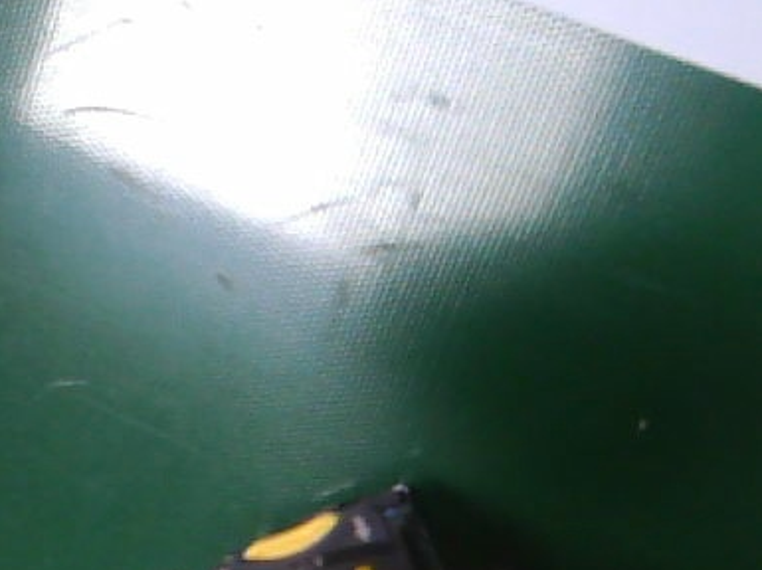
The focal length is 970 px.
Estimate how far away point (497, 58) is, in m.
0.146
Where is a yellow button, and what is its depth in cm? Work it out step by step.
Position in the image: (293, 541)
Opposite edges: (247, 559), (336, 521)
Span in pixels = sqrt((336 - 247)^2 + (559 - 521)^2) = 97 px
True span ≈ 1.1 cm
Distance from the camera = focal length * true span / span in pixels = 970 * 1.1 / 97 = 11.0 cm
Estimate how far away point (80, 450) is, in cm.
16.2
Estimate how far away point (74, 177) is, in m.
0.157
